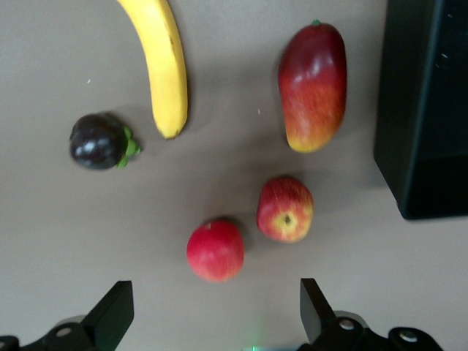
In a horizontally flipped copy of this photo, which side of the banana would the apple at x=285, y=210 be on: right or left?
left
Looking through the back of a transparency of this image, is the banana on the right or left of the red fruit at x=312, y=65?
right
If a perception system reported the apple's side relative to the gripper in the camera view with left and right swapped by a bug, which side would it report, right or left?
left
